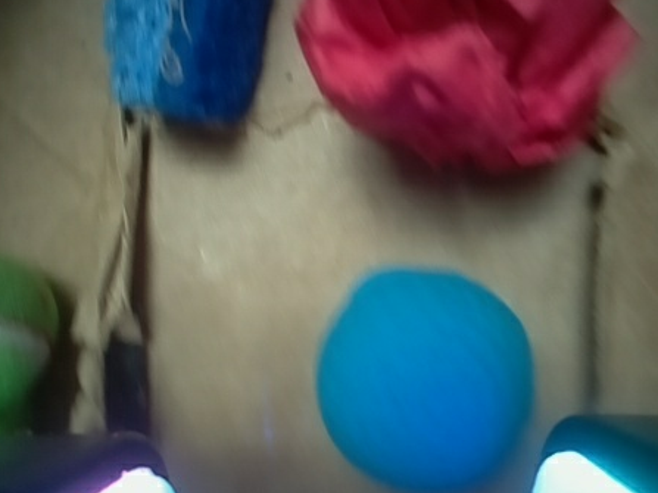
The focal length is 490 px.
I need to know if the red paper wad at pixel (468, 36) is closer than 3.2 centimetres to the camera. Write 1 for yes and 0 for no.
0
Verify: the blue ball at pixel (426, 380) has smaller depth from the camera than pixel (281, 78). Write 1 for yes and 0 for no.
1
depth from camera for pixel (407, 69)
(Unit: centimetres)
6.9 centimetres
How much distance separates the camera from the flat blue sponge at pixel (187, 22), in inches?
3.7 inches
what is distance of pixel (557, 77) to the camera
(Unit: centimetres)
8.0 centimetres
